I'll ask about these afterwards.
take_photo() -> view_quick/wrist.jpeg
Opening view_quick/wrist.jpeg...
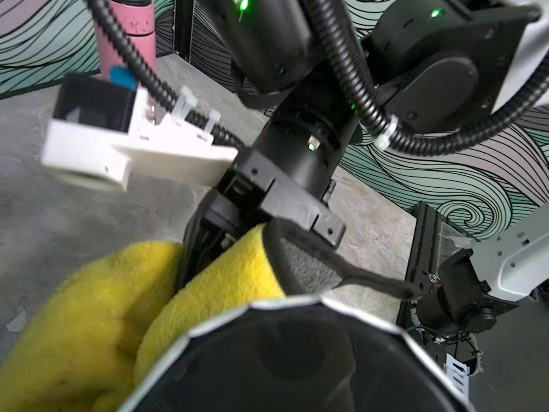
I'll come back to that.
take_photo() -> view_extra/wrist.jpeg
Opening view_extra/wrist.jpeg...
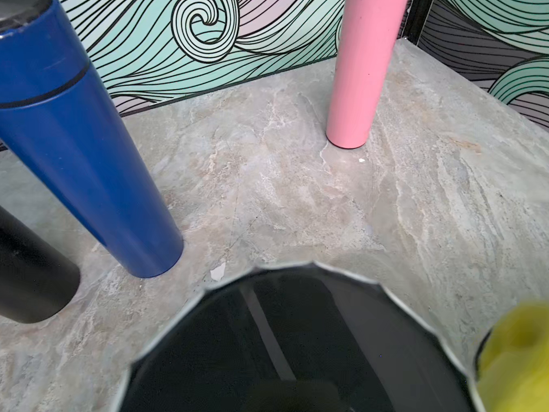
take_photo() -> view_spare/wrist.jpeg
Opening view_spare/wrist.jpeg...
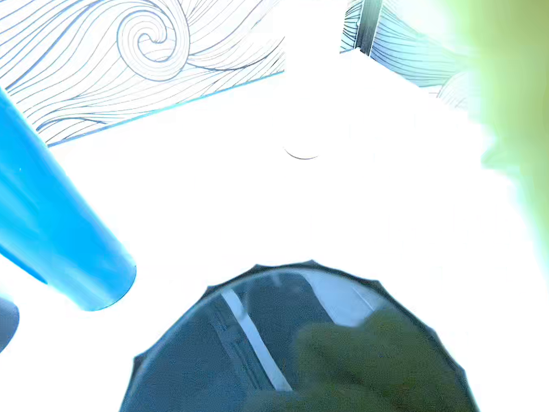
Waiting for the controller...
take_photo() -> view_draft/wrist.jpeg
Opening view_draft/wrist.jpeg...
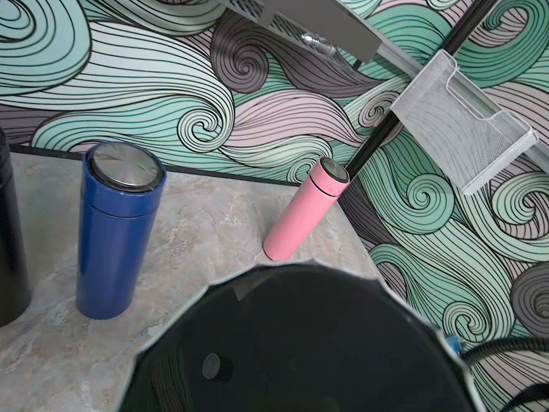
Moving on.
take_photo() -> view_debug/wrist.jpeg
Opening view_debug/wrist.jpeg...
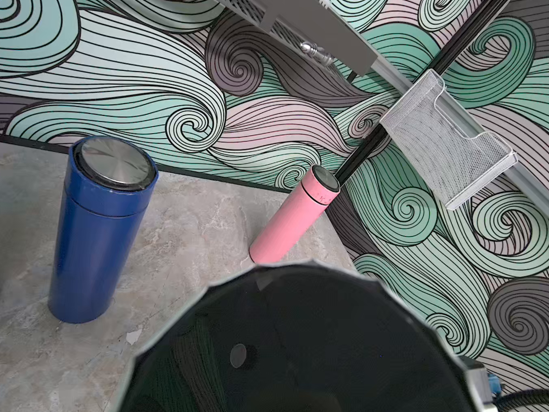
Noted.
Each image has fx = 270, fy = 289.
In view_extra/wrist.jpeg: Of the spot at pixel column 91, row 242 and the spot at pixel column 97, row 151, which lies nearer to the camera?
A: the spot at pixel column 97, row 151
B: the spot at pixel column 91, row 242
A: the spot at pixel column 97, row 151
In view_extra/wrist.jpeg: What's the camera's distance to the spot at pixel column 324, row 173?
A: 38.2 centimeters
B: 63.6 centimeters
A: 38.2 centimeters
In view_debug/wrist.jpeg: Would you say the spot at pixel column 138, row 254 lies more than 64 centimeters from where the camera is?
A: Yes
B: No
B: No
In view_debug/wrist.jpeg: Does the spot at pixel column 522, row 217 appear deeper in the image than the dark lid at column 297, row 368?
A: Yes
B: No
A: Yes
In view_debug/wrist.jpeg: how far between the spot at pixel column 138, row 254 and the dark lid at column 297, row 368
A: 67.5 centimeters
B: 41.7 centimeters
B: 41.7 centimeters
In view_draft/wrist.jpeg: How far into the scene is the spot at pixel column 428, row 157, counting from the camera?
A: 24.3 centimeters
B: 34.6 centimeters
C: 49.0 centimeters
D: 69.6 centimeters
D: 69.6 centimeters
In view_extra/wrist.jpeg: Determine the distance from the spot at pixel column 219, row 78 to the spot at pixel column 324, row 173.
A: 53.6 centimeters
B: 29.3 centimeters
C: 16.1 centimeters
B: 29.3 centimeters
